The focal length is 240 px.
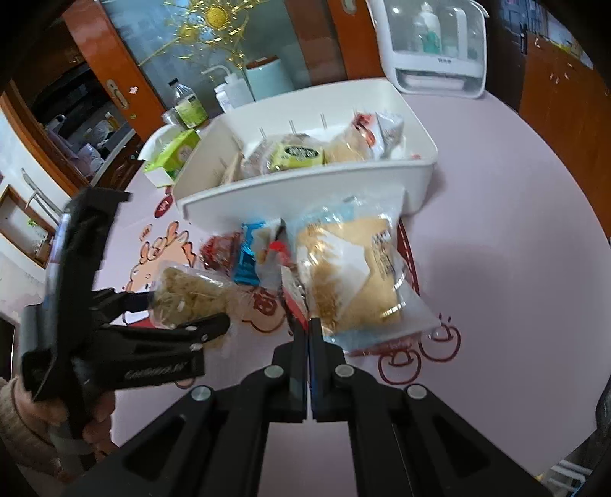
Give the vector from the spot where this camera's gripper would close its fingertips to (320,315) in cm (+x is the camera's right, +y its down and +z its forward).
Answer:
(1.1, 0.8, 6.9)

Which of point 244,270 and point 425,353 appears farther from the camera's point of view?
point 244,270

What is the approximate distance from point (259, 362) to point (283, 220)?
0.526ft

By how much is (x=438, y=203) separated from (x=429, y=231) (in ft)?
0.160

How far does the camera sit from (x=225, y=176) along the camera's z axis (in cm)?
35.3

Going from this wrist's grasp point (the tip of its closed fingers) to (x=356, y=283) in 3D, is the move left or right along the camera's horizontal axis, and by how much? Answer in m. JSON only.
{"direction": "right", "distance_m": 0.041}

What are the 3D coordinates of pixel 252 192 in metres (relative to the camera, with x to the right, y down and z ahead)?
(-0.055, -0.072, 0.228)

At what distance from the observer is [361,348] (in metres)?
0.188

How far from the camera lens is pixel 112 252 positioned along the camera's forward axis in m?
0.406

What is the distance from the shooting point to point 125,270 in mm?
355

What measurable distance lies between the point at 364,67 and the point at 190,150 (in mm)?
532

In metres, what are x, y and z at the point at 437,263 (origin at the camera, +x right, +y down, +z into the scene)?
(0.137, 0.000, 0.217)

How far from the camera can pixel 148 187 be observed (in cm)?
49.4

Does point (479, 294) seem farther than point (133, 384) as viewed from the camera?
Yes

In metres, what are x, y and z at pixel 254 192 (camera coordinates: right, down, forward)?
(-0.053, -0.073, 0.227)

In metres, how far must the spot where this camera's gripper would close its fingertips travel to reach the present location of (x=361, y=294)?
0.077

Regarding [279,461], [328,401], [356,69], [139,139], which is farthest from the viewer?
[139,139]

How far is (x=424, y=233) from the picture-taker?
23.7 cm

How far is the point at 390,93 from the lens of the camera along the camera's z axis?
284mm

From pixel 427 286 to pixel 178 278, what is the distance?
23.5cm

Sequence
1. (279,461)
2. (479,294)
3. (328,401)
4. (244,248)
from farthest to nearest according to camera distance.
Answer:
(244,248) > (479,294) > (279,461) > (328,401)

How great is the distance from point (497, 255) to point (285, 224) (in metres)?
0.249

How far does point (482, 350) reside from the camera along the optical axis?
0.534 ft

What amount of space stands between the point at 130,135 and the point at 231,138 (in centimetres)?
154.0

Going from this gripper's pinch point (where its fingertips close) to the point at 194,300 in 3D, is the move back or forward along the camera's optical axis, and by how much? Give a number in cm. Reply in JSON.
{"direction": "forward", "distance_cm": 5.4}

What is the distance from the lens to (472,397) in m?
0.145

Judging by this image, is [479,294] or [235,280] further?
[235,280]
